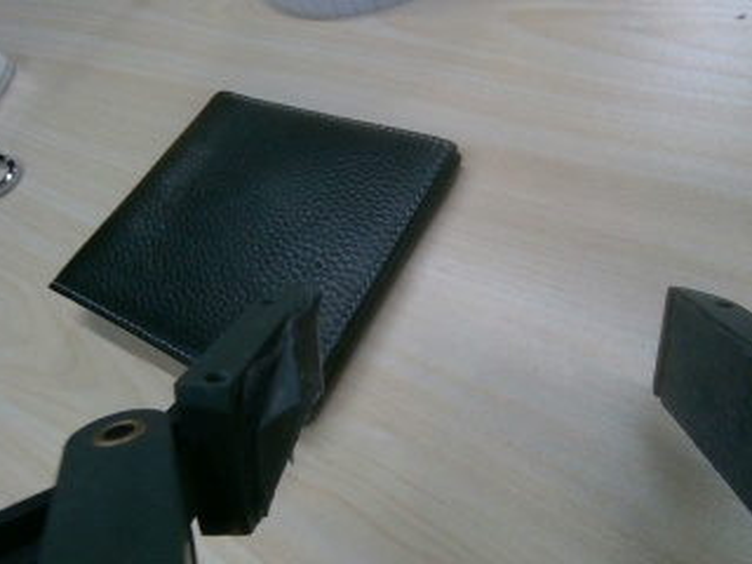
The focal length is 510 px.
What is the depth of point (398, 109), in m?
0.195
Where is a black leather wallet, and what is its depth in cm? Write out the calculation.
Pixel: (287, 193)
Edges: (174, 356), (323, 116)
Apparent size = √((323 - 174)² + (356 - 116)²) = 282 px
True size ≈ 9.8 cm
Distance = focal length × true size / apparent size = 510 × 9.8 / 282 = 17.7 cm
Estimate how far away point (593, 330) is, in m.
0.136
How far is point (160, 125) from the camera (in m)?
0.233
